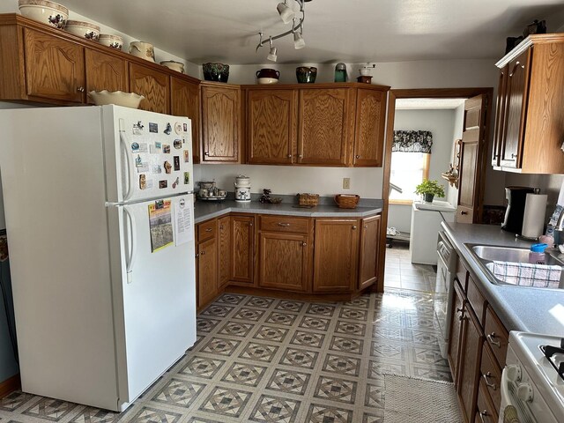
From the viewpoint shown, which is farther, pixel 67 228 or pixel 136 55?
pixel 136 55

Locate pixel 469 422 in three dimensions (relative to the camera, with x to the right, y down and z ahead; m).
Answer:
(0.87, 0.98, 1.86)

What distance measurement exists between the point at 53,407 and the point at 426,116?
6177mm

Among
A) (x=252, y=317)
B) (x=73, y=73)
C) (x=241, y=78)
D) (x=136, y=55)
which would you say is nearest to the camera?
(x=73, y=73)

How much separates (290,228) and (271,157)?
0.76m

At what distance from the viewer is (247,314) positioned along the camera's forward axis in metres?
3.51

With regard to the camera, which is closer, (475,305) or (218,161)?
(475,305)

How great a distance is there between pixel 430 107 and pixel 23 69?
5638 mm

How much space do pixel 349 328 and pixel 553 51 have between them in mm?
2304

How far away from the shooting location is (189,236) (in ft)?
8.69

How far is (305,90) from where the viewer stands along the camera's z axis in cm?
380

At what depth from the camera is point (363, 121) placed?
3781 millimetres

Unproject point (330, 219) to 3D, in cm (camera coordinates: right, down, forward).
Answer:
(45, 8, 366)

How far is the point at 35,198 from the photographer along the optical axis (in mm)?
2070

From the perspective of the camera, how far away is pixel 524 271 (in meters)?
2.03

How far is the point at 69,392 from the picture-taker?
221 cm

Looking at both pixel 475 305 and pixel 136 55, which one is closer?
pixel 475 305

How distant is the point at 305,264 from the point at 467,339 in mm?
1868

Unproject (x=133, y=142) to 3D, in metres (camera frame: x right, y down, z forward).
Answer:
(-0.76, -0.35, 2.03)

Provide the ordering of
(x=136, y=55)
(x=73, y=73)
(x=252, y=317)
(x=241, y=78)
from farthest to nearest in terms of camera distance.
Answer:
(x=241, y=78) > (x=252, y=317) > (x=136, y=55) > (x=73, y=73)

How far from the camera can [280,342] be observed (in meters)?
2.98

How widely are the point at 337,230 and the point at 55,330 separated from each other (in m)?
2.36

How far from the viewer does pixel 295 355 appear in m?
2.79
